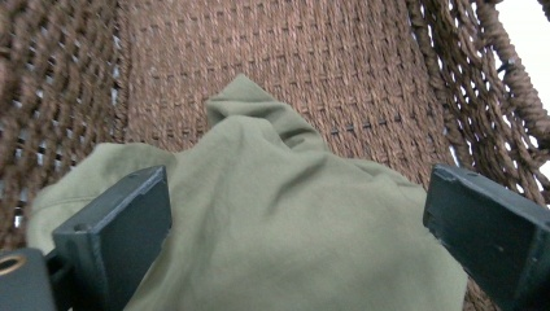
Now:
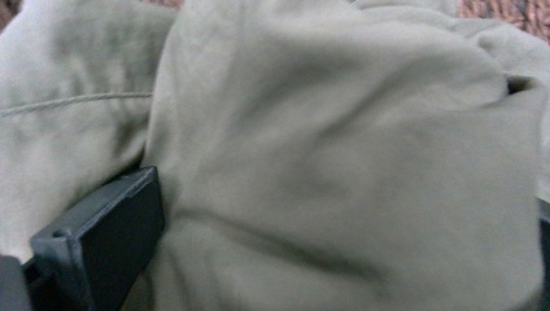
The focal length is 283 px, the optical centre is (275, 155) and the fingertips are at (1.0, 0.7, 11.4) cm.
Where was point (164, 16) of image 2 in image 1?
[165, 156]
